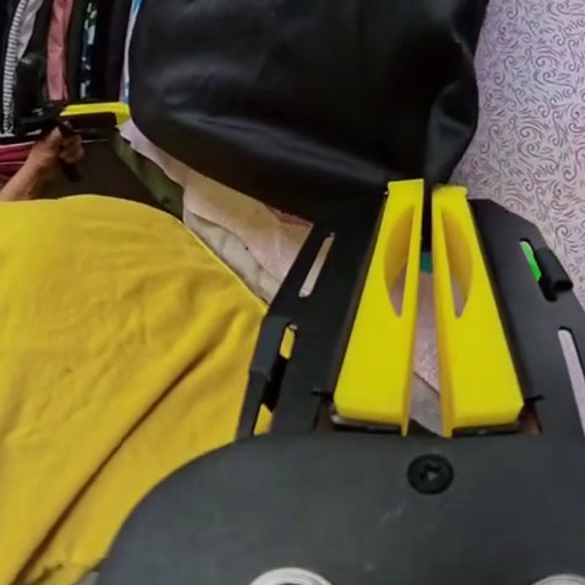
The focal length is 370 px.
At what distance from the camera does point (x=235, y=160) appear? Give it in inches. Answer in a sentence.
From where the picture was taken, point (x=235, y=160) is about 9.1 in away.
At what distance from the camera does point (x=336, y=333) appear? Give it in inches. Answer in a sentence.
From where the picture was taken, point (x=336, y=333) is about 3.0 in away.
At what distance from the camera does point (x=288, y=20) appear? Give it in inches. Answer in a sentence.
From where the picture was taken, point (x=288, y=20) is about 6.3 in away.
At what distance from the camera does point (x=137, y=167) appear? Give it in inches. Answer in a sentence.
From where the picture was taken, point (x=137, y=167) is about 23.6 in away.
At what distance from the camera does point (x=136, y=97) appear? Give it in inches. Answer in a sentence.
From where the picture was taken, point (x=136, y=97) is about 14.3 in away.
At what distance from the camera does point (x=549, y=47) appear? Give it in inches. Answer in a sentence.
From where the picture was taken, point (x=549, y=47) is about 4.2 in away.
